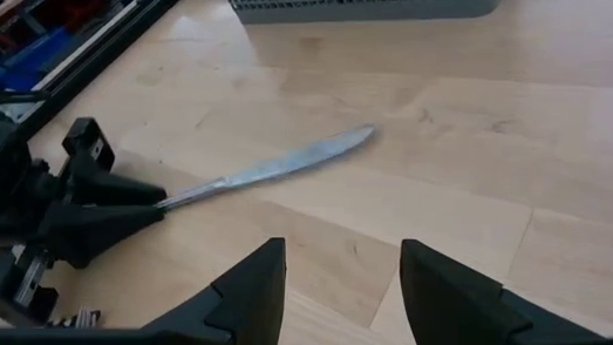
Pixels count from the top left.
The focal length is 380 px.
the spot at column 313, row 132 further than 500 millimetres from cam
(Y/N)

N

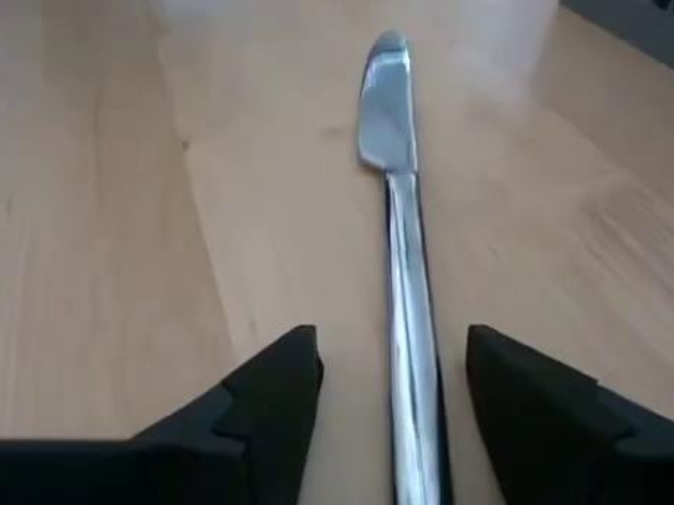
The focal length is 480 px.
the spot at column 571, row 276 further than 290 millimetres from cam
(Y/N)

N

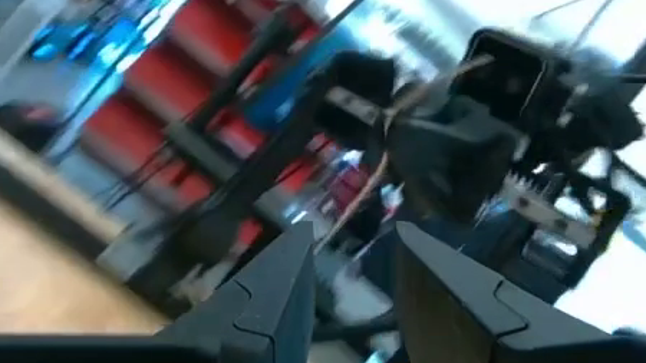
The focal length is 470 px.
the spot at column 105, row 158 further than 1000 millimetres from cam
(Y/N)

Y

